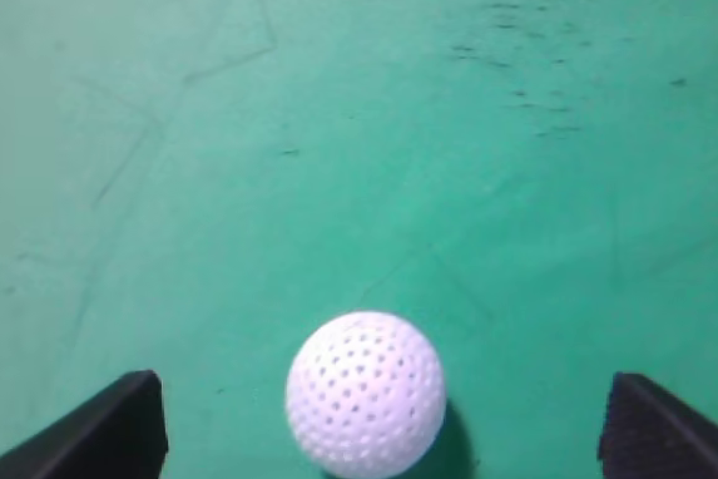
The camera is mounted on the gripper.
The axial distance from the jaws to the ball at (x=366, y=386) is 2 cm.
